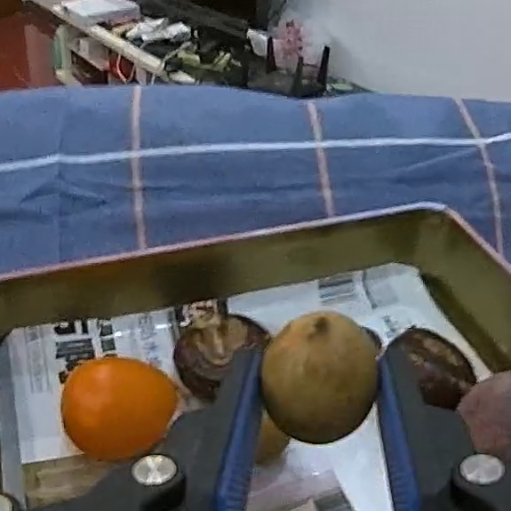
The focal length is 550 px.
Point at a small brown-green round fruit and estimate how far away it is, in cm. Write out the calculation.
Pixel: (321, 363)
Opposite edges: (319, 312), (319, 443)
Span in the image = 443 - 312 = 131 px
Real span ≈ 2.8 cm
Depth = focal length * real span / span in the image = 550 * 2.8 / 131 = 11.8 cm
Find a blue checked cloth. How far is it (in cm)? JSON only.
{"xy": [44, 171], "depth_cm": 23.5}
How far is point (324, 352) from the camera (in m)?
0.108
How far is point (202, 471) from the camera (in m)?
0.079
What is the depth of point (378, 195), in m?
0.264
